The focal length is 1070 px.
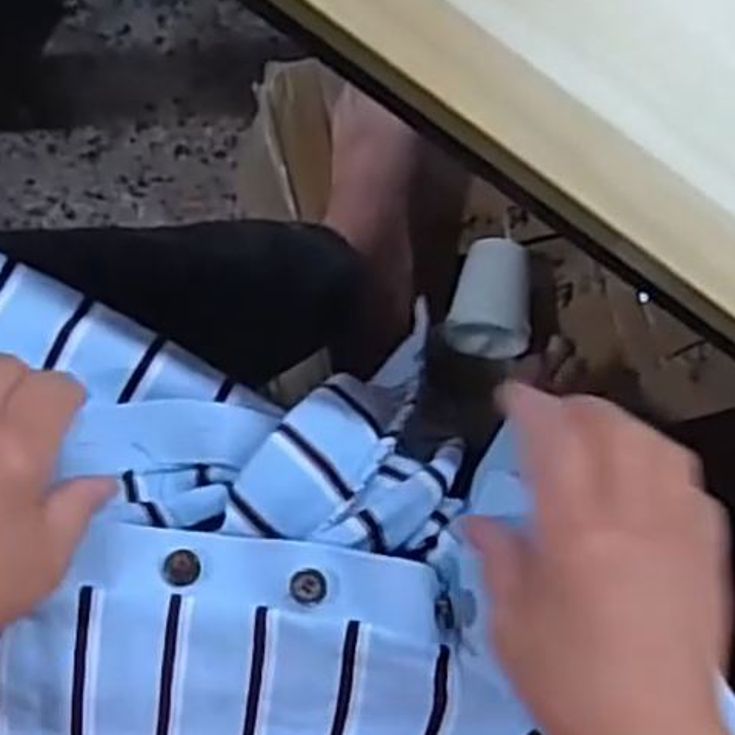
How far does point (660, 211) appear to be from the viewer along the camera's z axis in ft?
1.177

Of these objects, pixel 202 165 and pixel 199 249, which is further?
pixel 202 165

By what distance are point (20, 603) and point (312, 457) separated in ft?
0.417

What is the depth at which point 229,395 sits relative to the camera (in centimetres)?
44.8

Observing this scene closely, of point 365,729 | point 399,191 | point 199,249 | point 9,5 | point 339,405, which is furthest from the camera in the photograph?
point 9,5

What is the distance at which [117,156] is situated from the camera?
102.1 centimetres

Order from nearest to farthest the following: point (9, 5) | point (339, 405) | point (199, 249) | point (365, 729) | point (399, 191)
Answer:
1. point (365, 729)
2. point (339, 405)
3. point (199, 249)
4. point (399, 191)
5. point (9, 5)

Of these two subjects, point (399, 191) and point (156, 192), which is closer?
point (399, 191)

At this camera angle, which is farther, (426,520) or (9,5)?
(9,5)

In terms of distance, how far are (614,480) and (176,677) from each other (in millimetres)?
173

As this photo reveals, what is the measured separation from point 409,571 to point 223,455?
0.093m

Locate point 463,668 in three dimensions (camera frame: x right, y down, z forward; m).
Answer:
(0.035, 0.109, 0.381)

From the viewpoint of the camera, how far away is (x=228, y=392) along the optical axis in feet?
1.474

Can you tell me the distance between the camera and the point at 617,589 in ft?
1.062

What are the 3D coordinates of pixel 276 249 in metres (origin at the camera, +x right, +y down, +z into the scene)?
(-0.056, -0.070, 0.660)

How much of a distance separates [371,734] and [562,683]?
8.6 cm

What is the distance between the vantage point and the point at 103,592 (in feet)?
1.233

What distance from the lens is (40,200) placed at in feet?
3.275

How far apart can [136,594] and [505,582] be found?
0.434 ft

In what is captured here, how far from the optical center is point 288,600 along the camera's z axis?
0.384m

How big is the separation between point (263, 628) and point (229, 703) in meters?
0.034

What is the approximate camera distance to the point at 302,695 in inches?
15.25

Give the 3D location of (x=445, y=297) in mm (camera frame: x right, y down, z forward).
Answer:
(56, -49, 804)
